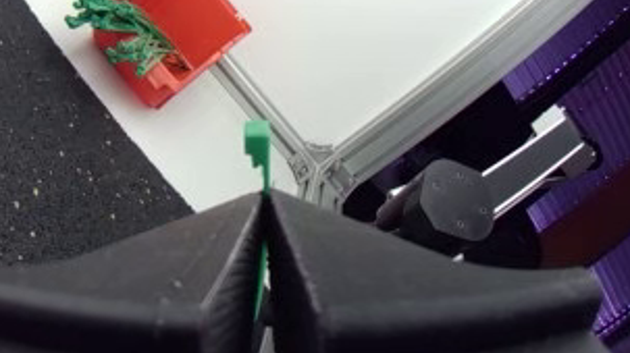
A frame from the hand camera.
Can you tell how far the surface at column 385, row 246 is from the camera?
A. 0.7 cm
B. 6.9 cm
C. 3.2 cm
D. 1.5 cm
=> B
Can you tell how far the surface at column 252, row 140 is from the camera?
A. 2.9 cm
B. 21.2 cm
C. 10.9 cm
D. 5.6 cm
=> C
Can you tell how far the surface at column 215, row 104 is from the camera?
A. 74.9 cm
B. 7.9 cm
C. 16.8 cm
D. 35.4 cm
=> A
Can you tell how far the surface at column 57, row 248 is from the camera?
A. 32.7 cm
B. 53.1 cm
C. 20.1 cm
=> A
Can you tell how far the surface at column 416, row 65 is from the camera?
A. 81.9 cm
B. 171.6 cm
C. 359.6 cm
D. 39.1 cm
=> A
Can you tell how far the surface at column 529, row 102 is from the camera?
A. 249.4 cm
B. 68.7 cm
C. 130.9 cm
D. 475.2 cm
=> A
